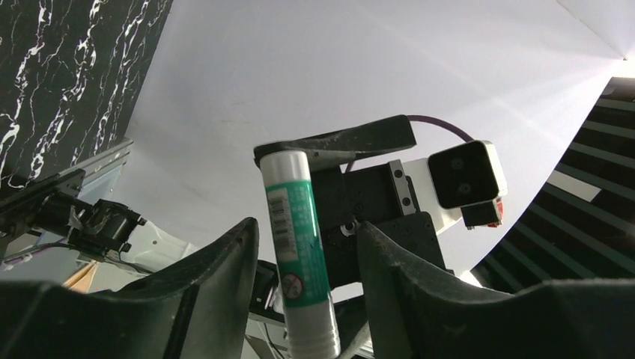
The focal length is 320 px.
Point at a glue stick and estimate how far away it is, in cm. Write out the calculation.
Location: (309, 313)
Opposite edges: (276, 260), (323, 252)
Size in pixels = √((323 - 276)² + (260 - 252)²) = 48 px
Actual size ≈ 1.9 cm
Depth = focal length · actual size / size in pixels = 320 · 1.9 / 48 = 12.7 cm
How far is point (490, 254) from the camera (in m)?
2.344
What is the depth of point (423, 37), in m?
0.712
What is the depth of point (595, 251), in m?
1.701
